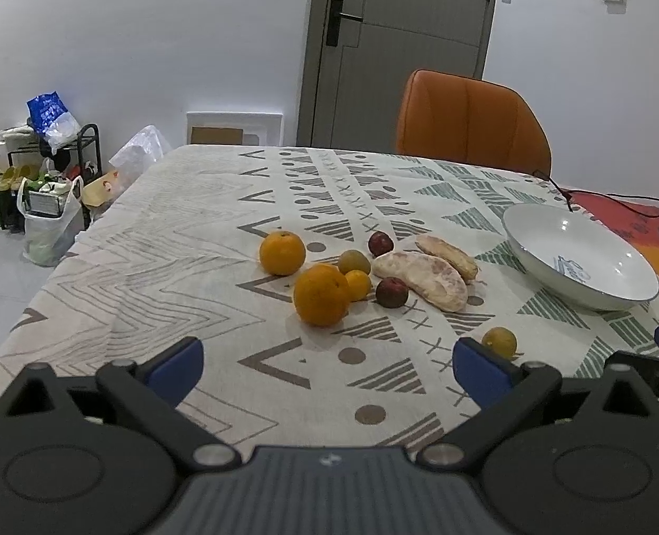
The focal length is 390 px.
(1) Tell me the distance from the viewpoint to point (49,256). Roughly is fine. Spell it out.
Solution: fifty-five inches
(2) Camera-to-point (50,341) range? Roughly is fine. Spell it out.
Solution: eight inches
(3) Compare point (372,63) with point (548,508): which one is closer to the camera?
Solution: point (548,508)
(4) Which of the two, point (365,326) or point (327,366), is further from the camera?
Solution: point (365,326)
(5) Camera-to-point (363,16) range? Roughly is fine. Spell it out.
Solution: fifty-nine inches
